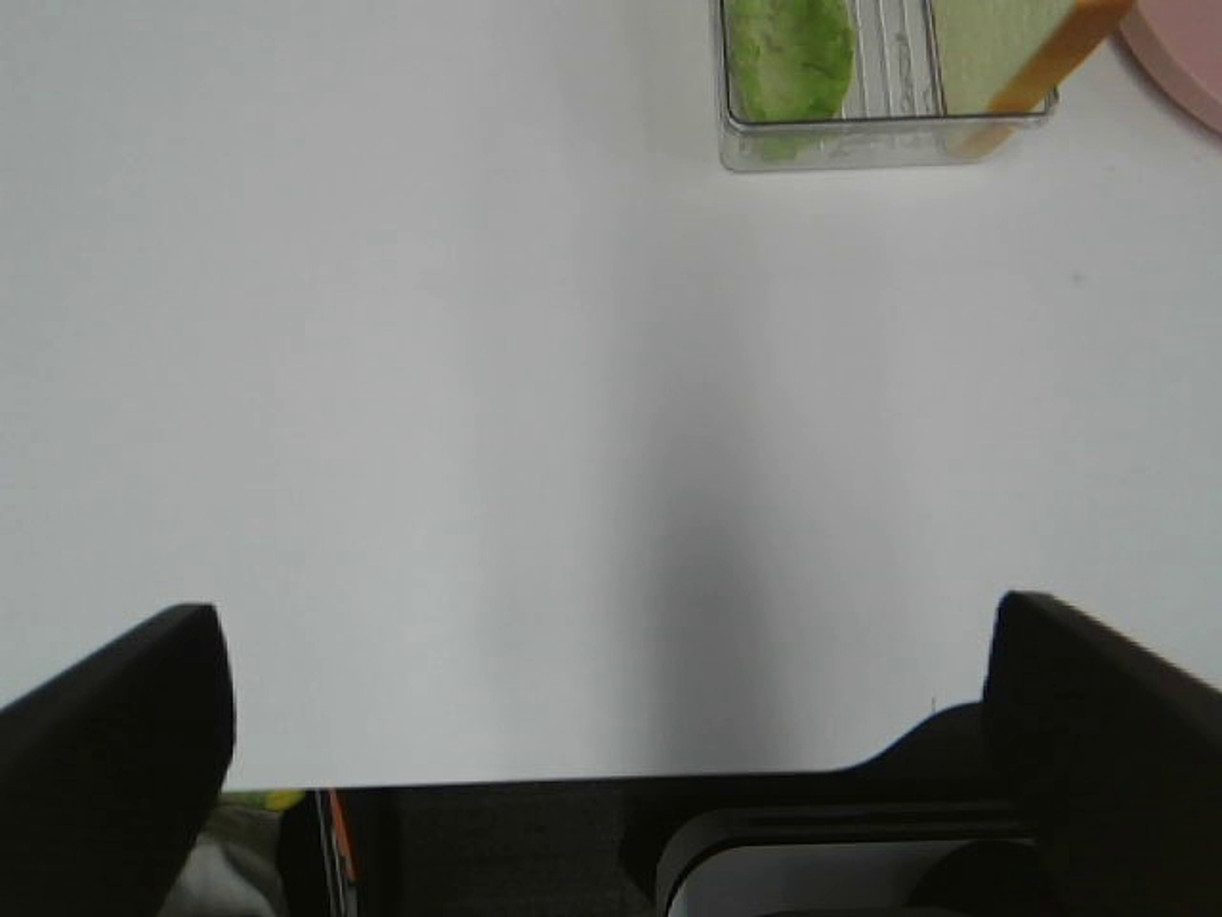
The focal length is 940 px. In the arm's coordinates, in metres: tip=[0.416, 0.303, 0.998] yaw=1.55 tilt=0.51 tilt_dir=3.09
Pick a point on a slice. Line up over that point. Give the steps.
Slice: pixel (1007, 52)
Spot straight below the gripper: (578, 591)
Offset right in the picture ≈ 0.162 m
Offset up in the picture ≈ 0.209 m
Picture right, in the arm's axes = (cos(yaw), sin(yaw)) = (cos(1.55), sin(1.55)) = (0.021, 1.000)
Picture up, in the arm's axes = (-sin(yaw), cos(yaw)) = (-1.000, 0.021)
Move = offset right × picture right + offset up × picture up = 0.162 × (0.021, 1.000) + 0.209 × (-1.000, 0.021) = (-0.206, 0.166) m
New position = tip + move = (0.416, 0.303) + (-0.206, 0.166) = (0.210, 0.469) m
Length of the move = √((-0.206)² + 0.166²) = 0.265 m
Lined up to begin with (within 0.02 m)? 0.265 ≥ 0.02, so no
